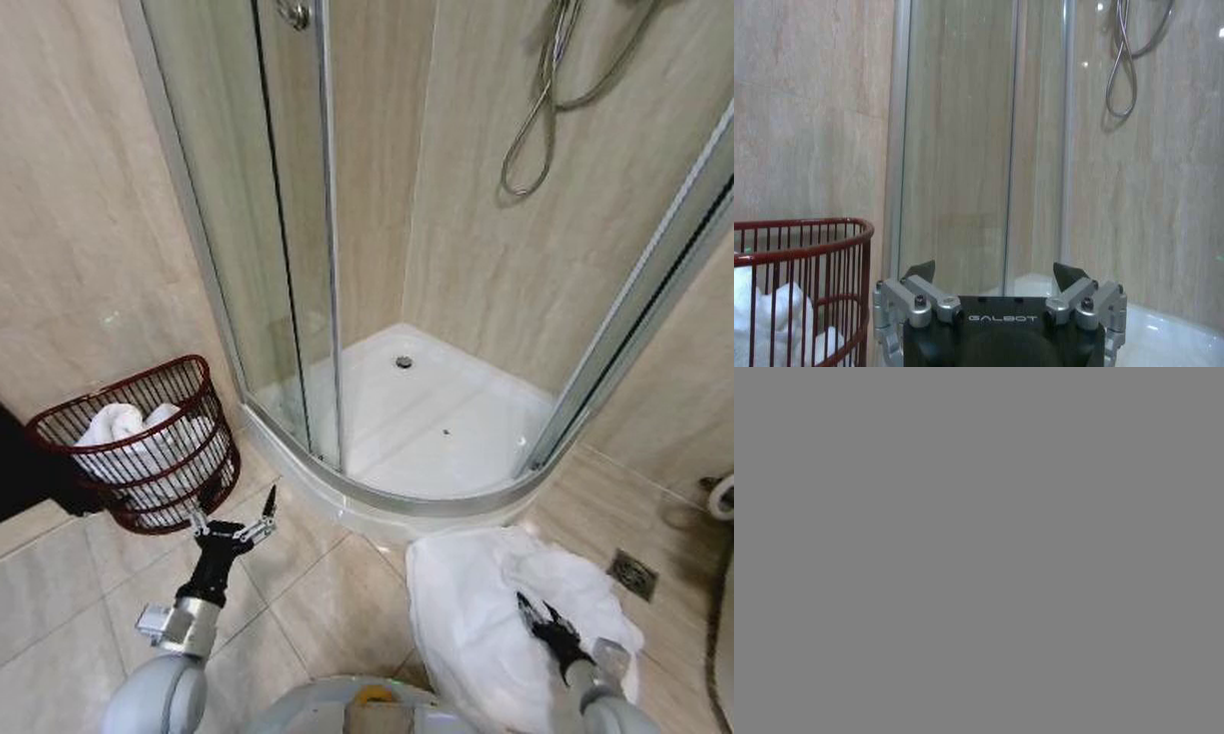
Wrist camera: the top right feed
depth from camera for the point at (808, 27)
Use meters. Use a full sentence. The point at (808, 27) is at a depth of 0.540 m.
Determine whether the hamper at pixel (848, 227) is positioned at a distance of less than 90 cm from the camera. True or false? True.
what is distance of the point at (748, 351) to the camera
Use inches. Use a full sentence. Relative to the camera, the point at (748, 351) sits at a depth of 12.8 in.
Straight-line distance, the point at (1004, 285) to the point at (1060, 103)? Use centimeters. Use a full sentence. distance from the point at (1004, 285) to the point at (1060, 103) is roughly 27.0 cm
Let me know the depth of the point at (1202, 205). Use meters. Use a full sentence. The point at (1202, 205) is at a depth of 0.891 m.
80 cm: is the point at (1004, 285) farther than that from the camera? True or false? False.
